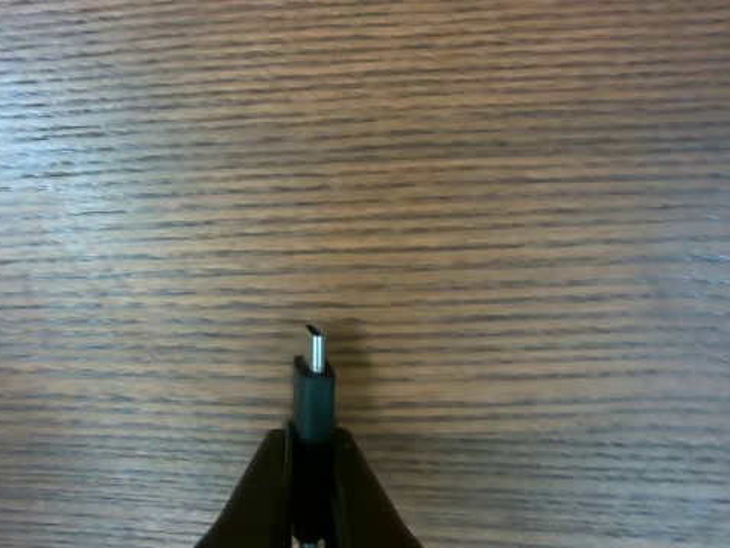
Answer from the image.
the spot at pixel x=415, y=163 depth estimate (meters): 0.09
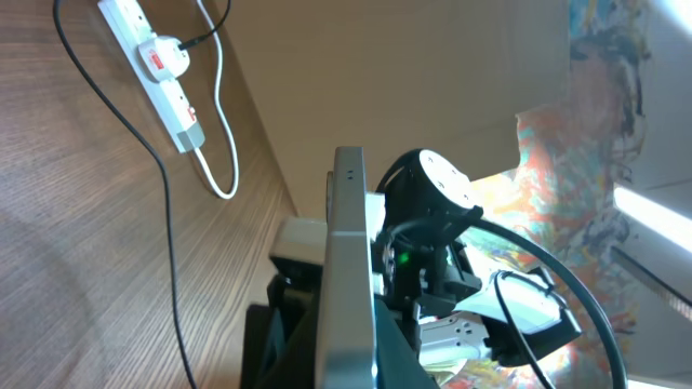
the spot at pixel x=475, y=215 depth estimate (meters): 0.26
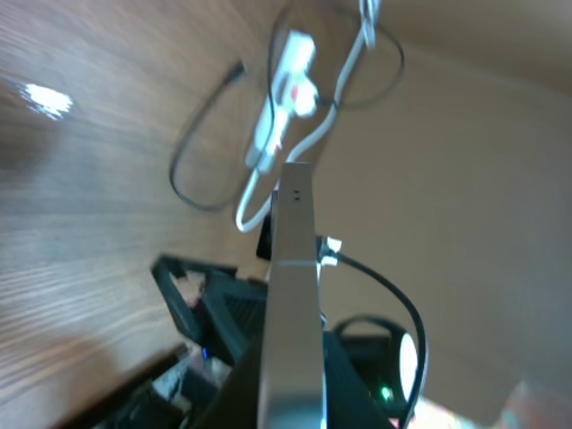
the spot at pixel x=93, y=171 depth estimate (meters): 0.32
